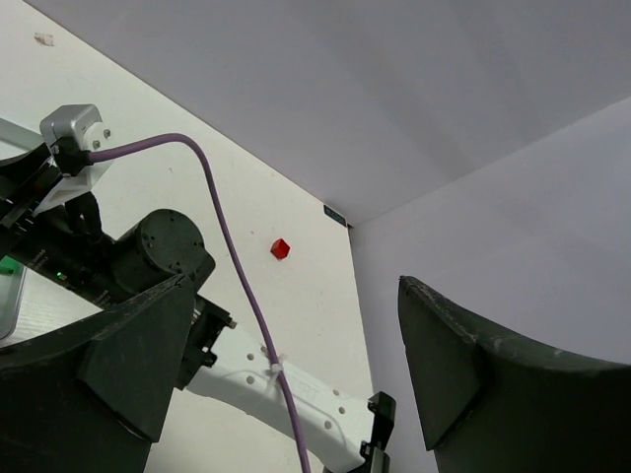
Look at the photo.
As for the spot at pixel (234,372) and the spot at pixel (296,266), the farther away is the spot at pixel (296,266).
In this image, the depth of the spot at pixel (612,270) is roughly seventy-six centimetres.
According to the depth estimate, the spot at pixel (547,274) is eighty-three centimetres from the camera.
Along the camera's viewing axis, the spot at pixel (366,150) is ninety-four centimetres out.
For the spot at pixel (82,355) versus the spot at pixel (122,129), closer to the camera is the spot at pixel (82,355).
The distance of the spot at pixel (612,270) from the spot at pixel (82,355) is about ninety-four centimetres.
